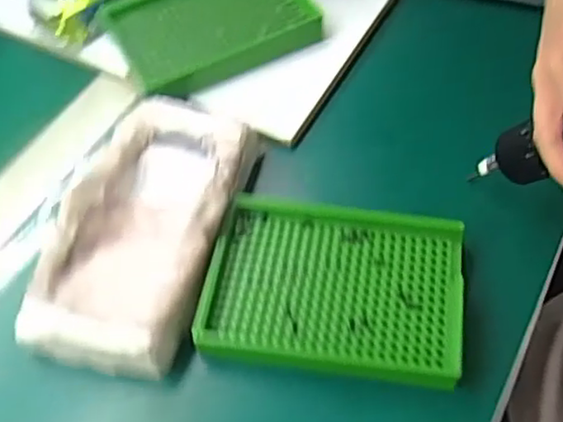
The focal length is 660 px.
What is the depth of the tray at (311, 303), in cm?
36.1
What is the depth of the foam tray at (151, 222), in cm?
37.6
